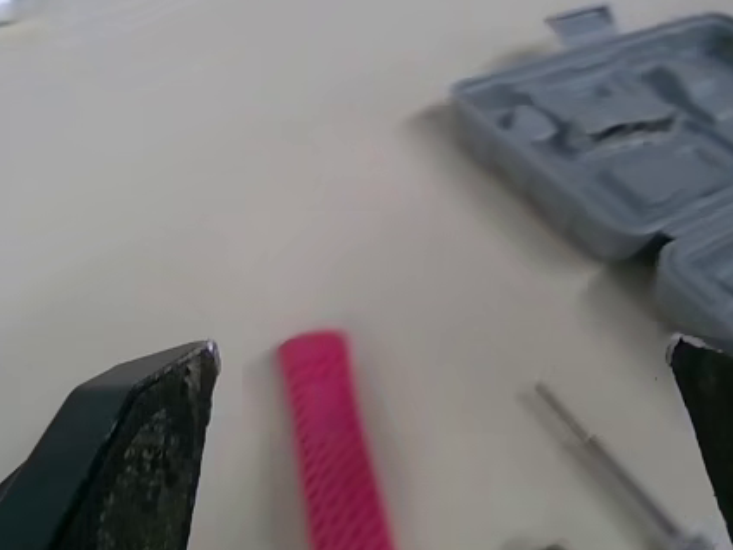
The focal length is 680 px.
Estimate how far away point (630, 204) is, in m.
0.279
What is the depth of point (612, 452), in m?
0.209
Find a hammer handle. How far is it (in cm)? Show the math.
Pixel: (341, 495)
Endpoints: (307, 529), (385, 515)
Apparent span = √((385 - 307)² + (529 - 515)²) = 79 px
True span ≈ 2.1 cm
Depth = focal length × true span / apparent span = 680 × 2.1 / 79 = 18.1 cm
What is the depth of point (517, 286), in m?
0.258
